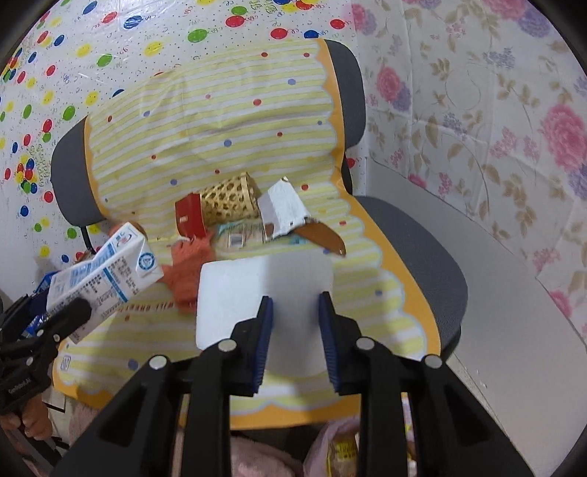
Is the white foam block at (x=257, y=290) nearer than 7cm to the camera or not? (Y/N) N
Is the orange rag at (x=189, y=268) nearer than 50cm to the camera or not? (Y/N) Y
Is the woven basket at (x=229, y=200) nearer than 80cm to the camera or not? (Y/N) Y
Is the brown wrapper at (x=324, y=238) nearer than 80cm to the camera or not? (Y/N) Y
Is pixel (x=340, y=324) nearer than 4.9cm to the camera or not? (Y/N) N
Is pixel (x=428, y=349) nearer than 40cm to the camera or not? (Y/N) Y
